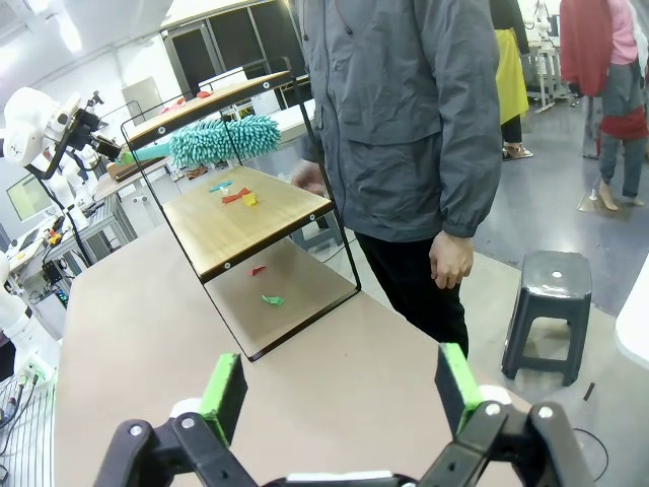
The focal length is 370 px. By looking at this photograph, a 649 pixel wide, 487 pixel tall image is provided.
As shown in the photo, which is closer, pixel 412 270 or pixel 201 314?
pixel 201 314

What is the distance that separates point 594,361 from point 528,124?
3.05m

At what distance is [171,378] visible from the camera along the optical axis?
0.52 meters

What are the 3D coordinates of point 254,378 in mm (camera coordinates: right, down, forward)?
(-99, 176, 481)

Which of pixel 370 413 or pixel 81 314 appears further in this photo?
pixel 81 314

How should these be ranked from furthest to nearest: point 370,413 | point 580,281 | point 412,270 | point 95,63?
point 95,63
point 580,281
point 412,270
point 370,413

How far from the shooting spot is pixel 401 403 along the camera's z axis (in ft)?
1.27

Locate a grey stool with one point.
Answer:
[553, 300]

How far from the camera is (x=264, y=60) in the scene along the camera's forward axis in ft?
21.05

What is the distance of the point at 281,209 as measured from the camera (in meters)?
0.52

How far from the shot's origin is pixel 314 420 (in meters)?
0.40

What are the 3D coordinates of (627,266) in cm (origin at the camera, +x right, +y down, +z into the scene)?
(147.0, 6.7, 134.2)

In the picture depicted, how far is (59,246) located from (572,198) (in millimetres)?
3166

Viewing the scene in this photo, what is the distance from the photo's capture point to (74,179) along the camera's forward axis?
206.5 cm

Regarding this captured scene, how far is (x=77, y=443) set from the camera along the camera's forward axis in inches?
17.13

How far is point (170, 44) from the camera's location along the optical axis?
5.21 meters

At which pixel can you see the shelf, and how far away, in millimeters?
[254,218], 521 millimeters

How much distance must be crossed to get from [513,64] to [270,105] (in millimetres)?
4254

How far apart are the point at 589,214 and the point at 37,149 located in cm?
250.8
